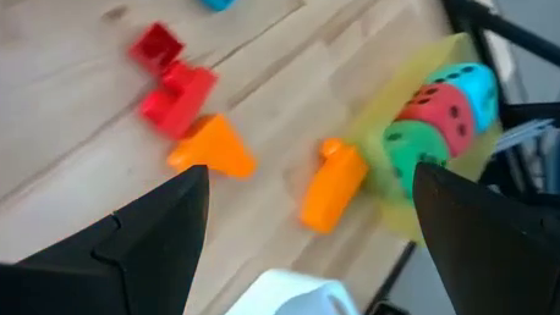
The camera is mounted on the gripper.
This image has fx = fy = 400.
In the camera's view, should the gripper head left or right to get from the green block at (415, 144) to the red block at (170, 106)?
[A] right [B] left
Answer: [B]
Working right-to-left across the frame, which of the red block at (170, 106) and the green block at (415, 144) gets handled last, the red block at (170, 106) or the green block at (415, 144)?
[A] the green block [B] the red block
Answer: [B]
